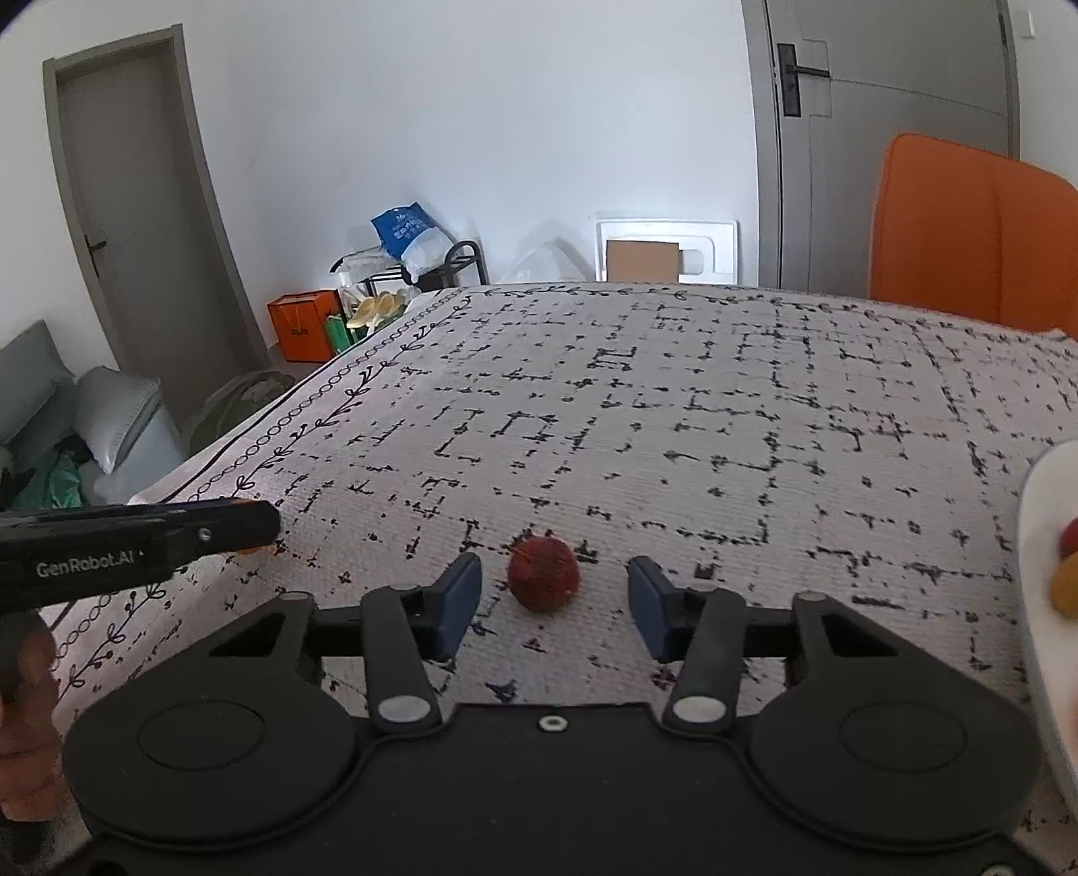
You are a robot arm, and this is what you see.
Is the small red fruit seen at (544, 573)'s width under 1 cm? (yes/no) no
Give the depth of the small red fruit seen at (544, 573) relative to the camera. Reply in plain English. Measured from the camera, the small red fruit seen at (544, 573) is 16.3 cm away.
